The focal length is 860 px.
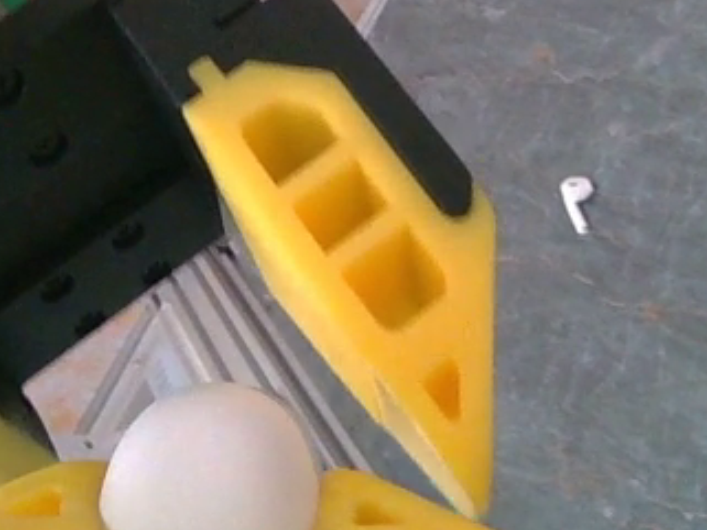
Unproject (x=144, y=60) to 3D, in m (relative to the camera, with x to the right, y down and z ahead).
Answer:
(-0.029, -0.028, 0.115)

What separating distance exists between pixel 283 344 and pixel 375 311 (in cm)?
57.0

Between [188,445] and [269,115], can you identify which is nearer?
[188,445]

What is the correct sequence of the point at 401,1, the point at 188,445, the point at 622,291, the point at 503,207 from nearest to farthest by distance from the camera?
the point at 188,445, the point at 622,291, the point at 503,207, the point at 401,1

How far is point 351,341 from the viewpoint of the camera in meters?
0.11

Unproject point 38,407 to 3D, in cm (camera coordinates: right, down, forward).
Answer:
(-31.7, 14.5, 84.6)

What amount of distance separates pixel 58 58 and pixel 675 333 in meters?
0.40

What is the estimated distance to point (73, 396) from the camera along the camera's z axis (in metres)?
0.86

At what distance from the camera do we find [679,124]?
476 mm

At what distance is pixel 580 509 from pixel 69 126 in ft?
1.33

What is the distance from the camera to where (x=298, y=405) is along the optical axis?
64.8cm

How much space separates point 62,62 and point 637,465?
0.40m

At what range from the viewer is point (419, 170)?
4.33 inches

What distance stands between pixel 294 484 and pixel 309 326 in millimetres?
42

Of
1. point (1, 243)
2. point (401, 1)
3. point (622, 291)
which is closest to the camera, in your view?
point (1, 243)

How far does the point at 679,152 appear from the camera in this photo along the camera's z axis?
0.47m

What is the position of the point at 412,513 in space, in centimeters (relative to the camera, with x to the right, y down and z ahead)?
(0.5, 2.3, 8.3)

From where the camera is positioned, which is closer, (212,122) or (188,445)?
(188,445)

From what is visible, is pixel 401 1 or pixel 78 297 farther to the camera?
pixel 401 1

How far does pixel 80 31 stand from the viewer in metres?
0.12

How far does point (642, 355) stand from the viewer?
464 mm

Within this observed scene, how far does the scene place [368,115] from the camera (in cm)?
11.1

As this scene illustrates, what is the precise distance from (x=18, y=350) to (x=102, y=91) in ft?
0.18
